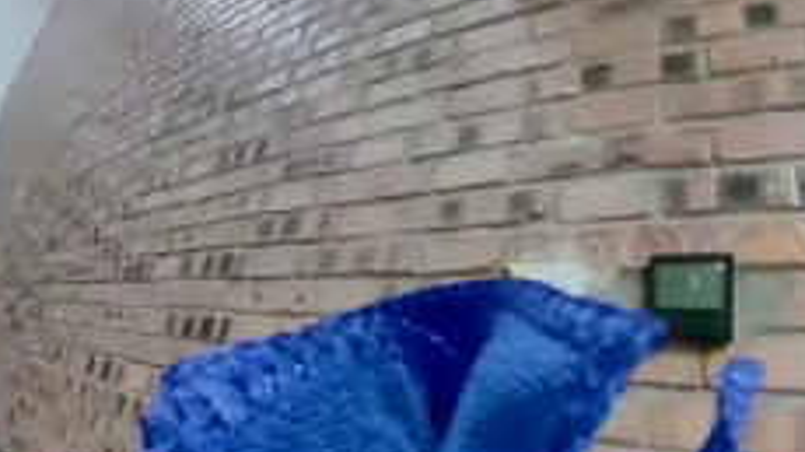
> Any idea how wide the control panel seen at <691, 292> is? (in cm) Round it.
about 10 cm
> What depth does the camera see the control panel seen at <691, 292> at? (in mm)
about 532 mm
